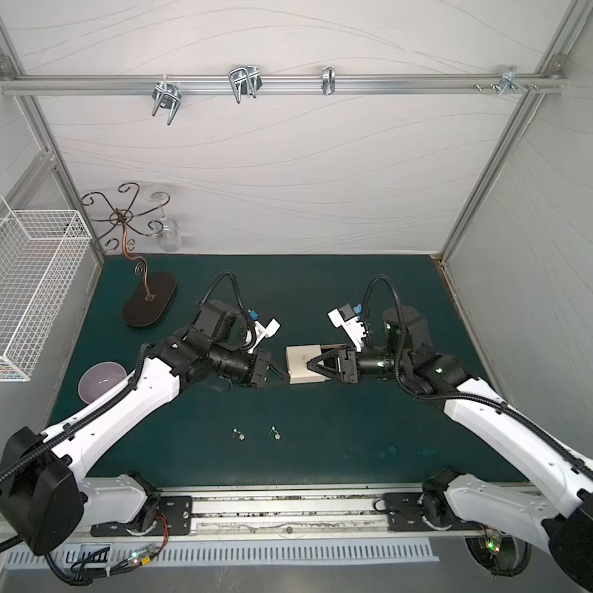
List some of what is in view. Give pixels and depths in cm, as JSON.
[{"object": "aluminium crossbar rail", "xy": [7, 84], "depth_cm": 78.3}, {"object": "clear glass cup", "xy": [168, 238], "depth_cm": 101.7}, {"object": "black metal jewelry stand", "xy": [141, 311], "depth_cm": 107.3}, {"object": "white vented cable duct", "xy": [190, 553], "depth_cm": 71.0}]
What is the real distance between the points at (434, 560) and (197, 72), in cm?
113.0
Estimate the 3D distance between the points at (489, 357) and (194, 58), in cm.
110.6
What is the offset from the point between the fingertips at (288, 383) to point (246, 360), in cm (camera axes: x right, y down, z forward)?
-8.2, -5.6, -5.0
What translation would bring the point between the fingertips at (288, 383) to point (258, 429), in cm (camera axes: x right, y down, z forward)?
-6.0, 14.8, 14.9
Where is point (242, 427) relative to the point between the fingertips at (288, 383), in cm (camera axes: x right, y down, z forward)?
-9.8, 14.3, 15.0
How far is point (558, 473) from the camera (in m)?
0.430
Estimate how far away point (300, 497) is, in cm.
78.3
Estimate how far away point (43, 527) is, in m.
0.396
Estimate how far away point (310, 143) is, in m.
0.959
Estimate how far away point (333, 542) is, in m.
0.723
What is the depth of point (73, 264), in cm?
75.6
